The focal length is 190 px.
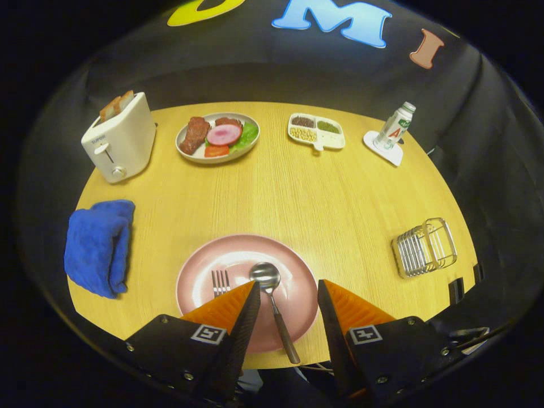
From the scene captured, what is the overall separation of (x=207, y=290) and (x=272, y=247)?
0.13m

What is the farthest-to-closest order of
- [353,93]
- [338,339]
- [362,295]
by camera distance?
[353,93] → [362,295] → [338,339]

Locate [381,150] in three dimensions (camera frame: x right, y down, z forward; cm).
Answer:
(33.4, -19.7, 48.3)

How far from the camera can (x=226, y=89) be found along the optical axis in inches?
20.48

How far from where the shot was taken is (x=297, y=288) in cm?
24.8

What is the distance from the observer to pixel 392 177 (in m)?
0.43

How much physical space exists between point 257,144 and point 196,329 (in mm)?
438

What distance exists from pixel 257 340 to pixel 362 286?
20.2 centimetres

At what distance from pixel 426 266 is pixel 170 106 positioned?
3.063ft

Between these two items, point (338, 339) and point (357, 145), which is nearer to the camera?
point (338, 339)

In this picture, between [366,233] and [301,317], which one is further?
[366,233]

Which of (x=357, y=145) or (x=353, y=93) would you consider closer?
(x=357, y=145)

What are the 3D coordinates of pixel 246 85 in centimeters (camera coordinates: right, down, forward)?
(-10.4, -46.9, 51.3)

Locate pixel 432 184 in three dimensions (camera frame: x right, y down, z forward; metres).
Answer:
(0.534, -0.085, 0.450)

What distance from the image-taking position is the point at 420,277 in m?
0.27

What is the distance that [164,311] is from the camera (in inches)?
8.26

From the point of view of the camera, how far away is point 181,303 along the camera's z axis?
0.20 meters

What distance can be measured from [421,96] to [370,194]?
2.184ft

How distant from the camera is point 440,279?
266 millimetres

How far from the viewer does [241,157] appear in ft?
1.33

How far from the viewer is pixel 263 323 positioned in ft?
0.71

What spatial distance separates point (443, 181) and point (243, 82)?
0.84 metres

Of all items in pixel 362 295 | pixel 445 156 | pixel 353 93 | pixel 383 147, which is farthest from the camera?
pixel 445 156
